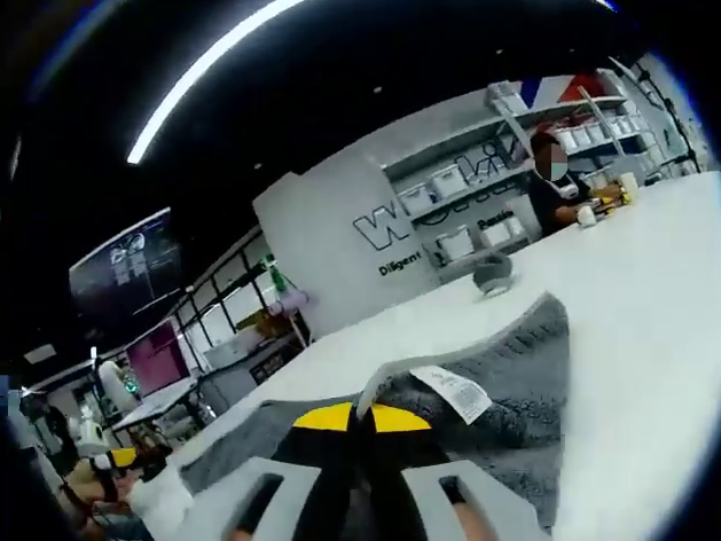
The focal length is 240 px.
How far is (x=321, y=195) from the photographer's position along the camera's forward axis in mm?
2903

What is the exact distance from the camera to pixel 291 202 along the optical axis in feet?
9.547

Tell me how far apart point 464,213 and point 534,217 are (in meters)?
1.290

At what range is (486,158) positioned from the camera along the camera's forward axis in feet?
7.687

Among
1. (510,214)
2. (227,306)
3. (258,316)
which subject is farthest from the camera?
(227,306)

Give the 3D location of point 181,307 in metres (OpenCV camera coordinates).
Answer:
(-4.181, 0.782, 4.489)

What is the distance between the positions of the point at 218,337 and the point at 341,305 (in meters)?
3.140

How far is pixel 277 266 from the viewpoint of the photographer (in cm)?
298.1

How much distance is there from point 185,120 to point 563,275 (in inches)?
97.37

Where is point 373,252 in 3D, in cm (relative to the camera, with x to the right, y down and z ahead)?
(14.6, -20.6, 281.5)

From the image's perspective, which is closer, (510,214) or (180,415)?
(180,415)

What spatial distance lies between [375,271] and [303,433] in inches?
108.85

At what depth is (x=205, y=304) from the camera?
13.972ft

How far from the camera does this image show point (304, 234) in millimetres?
2913

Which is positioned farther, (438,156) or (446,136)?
(438,156)

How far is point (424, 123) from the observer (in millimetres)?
2495

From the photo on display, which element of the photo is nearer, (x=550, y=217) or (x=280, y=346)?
(x=550, y=217)

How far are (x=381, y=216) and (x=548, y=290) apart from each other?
2455mm

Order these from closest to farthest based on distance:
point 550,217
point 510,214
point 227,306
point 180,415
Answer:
point 550,217 → point 180,415 → point 510,214 → point 227,306

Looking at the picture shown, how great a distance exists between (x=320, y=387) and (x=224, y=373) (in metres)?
2.020

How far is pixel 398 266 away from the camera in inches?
108.52

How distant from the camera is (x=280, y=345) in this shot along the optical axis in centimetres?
240.5

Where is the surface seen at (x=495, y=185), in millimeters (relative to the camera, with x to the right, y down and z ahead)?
(1538, -1008, 2348)
